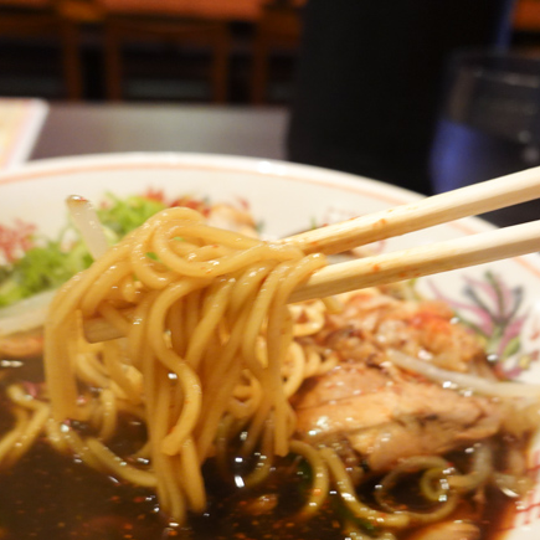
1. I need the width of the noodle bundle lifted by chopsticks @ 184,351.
Around 6.2 cm, I'd say.
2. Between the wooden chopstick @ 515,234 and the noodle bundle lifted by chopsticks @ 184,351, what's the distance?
It's about 8.1 cm.
